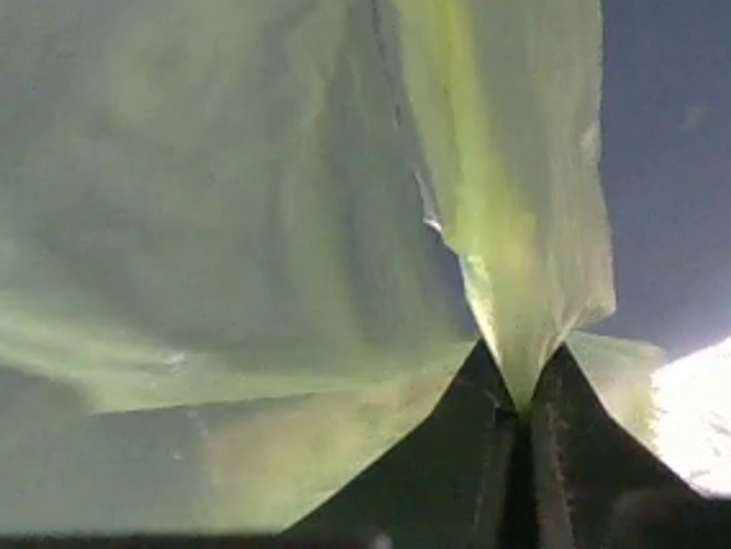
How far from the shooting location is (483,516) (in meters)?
0.08

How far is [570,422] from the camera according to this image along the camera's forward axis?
10.3cm

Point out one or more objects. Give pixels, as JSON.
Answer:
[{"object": "trash bag", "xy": [209, 60]}]

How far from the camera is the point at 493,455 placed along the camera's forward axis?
9.5cm

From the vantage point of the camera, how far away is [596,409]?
10.7cm

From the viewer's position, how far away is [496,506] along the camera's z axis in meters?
0.08

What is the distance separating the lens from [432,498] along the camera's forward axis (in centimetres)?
8.5

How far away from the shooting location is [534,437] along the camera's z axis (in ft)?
0.33
